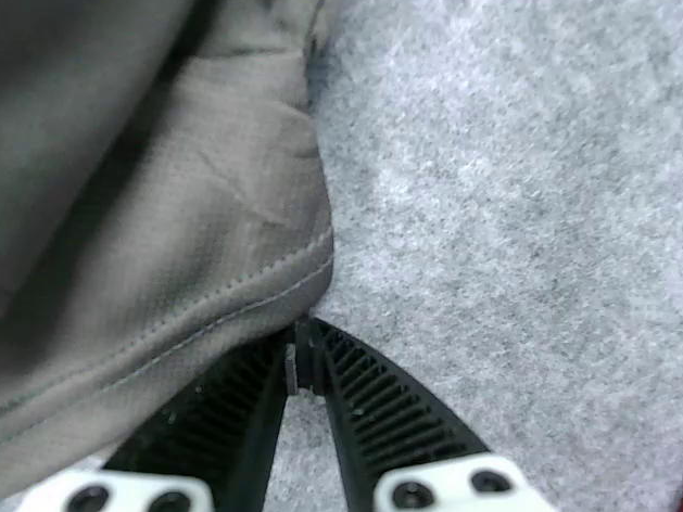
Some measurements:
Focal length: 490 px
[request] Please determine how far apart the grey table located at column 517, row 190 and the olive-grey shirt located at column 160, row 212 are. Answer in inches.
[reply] about 3.1 in
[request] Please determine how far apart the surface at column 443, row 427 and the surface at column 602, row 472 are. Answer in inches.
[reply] about 3.3 in
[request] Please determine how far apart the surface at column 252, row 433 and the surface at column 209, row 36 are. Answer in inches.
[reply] about 2.8 in
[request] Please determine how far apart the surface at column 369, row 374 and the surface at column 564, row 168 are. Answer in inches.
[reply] about 2.6 in
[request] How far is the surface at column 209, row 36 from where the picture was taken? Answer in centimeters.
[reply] about 9.0 cm
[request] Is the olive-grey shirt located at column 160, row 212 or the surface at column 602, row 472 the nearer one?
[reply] the olive-grey shirt located at column 160, row 212
